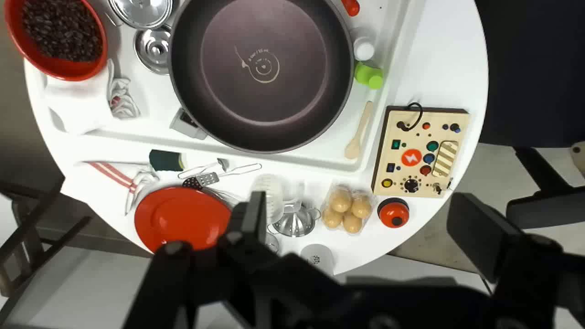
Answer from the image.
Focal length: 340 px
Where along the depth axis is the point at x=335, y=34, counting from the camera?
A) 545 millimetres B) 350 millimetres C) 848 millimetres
A
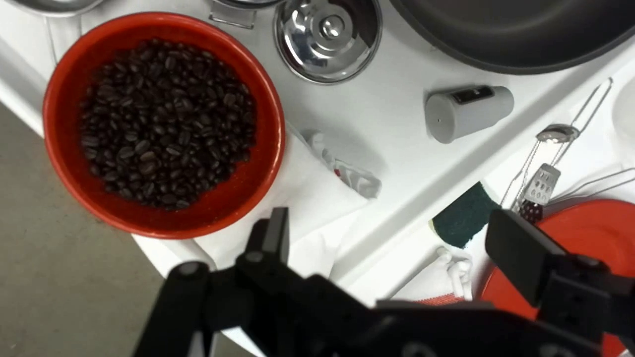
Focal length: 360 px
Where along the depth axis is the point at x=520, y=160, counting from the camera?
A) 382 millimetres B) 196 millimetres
A
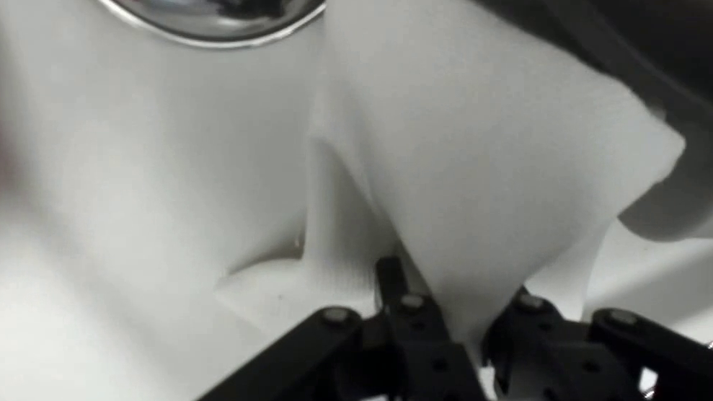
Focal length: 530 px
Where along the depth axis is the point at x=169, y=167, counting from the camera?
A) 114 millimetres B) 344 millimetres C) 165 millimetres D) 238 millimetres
C
